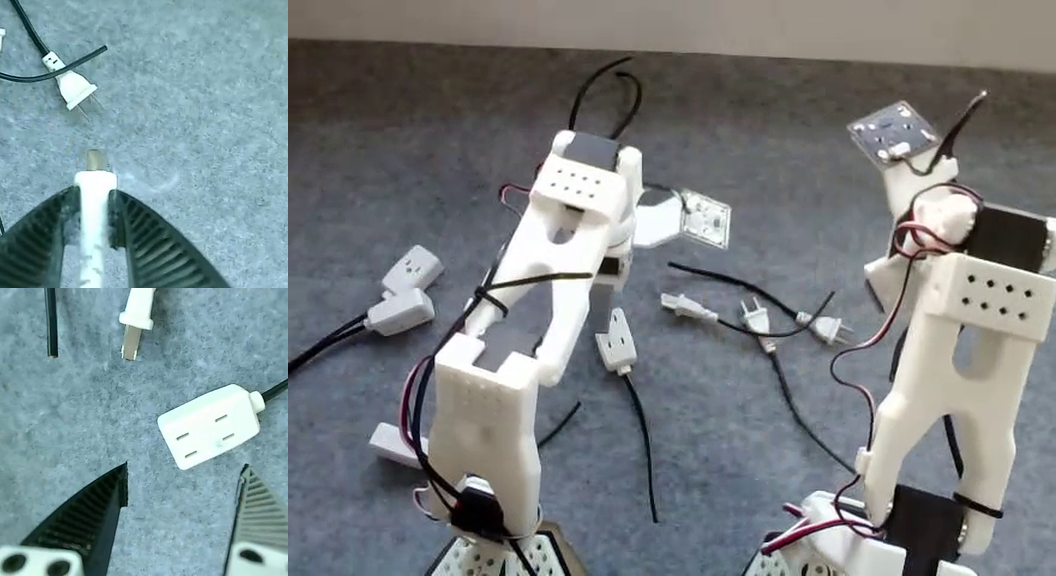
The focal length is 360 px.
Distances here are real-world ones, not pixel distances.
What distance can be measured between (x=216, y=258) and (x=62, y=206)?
0.23 metres

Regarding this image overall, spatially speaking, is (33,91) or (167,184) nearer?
(33,91)

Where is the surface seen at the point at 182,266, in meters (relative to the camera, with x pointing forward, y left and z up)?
(0.093, -0.009, -0.031)

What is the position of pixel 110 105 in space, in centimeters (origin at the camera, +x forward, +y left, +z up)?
(25.9, 2.4, 2.8)

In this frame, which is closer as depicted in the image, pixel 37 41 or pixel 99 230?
pixel 99 230

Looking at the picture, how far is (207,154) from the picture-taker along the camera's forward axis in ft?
0.94

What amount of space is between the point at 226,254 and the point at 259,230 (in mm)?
35

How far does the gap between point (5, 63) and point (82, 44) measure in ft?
0.17

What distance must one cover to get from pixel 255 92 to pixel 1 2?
0.19m

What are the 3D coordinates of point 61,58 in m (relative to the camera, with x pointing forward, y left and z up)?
(0.242, 0.057, 0.058)

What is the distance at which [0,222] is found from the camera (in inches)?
9.75

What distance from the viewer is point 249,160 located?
29.7cm

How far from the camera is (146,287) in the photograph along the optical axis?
0.09 metres

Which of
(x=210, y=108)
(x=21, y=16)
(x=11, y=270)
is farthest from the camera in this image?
(x=210, y=108)

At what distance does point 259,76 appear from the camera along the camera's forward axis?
0.28m

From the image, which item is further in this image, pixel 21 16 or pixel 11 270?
pixel 21 16

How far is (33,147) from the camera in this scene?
9.89 inches

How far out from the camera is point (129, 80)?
25.8 cm

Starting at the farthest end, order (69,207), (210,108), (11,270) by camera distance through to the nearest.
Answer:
1. (210,108)
2. (69,207)
3. (11,270)

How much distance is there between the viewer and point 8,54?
23.3 centimetres

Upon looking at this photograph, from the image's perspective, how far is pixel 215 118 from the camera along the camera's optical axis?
0.28 m

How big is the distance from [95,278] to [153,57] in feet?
0.58

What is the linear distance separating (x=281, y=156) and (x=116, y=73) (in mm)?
153
